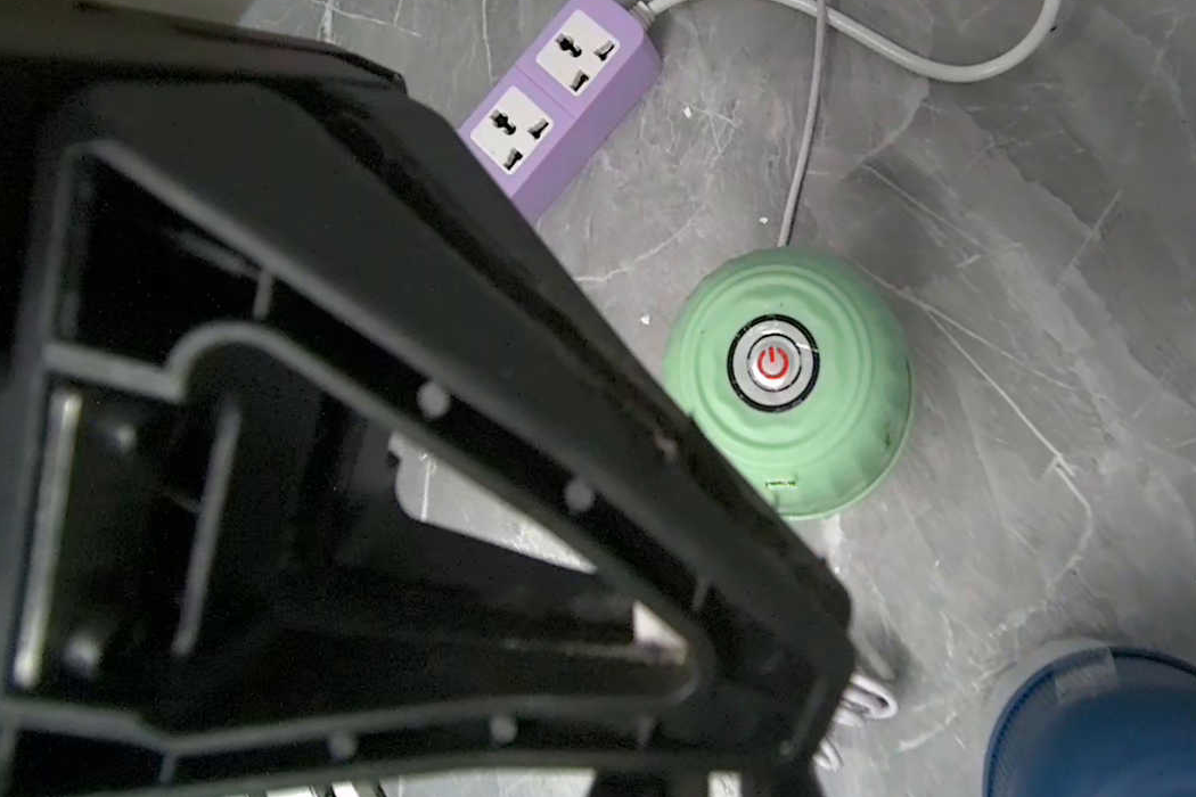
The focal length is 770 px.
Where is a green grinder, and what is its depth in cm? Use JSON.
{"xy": [784, 351], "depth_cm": 24.5}
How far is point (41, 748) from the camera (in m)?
0.068
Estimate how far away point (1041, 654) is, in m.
0.303
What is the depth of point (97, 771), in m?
0.071
